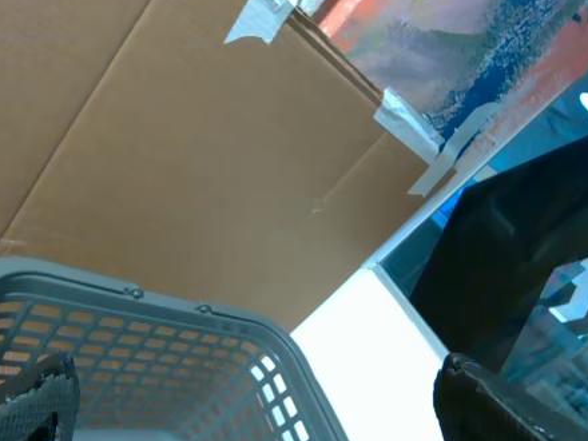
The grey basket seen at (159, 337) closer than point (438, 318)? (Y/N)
Y

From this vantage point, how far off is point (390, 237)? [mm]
845mm

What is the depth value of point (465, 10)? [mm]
577mm

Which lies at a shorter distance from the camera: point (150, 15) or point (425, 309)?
Point (150, 15)

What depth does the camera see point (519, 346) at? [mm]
706mm

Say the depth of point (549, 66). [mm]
728mm

